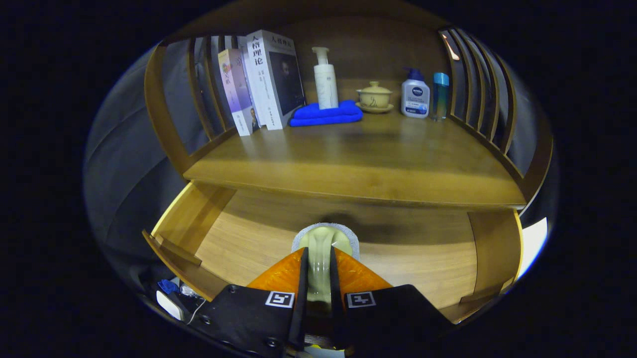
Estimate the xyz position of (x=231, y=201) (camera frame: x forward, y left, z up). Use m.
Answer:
(0.306, 0.191, -0.039)

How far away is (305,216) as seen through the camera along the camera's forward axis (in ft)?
0.854

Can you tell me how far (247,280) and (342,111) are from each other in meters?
0.360

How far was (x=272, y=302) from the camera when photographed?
0.182 feet

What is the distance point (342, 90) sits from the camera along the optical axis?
1.162 ft

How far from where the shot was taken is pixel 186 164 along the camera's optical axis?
0.219m

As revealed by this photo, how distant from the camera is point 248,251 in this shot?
0.720ft

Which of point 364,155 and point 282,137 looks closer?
point 364,155

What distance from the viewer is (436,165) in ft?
0.521

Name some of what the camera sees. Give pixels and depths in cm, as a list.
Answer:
- pump bottle [325, 79]: 26.1 cm
- blue towel [326, 114]: 27.3 cm
- lidded teacup [374, 95]: 27.4 cm
- wooden cabinet [358, 169]: 16.9 cm

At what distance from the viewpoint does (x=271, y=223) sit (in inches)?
10.14

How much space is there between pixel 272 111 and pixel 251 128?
2.54 inches

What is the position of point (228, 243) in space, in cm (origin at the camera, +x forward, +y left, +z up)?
(23.1, 16.1, -11.4)

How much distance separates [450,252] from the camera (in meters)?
0.169

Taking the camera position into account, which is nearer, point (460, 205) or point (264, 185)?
point (460, 205)

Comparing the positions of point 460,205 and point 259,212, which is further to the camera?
point 259,212

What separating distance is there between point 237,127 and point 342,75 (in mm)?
295

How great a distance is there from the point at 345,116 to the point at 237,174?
215mm
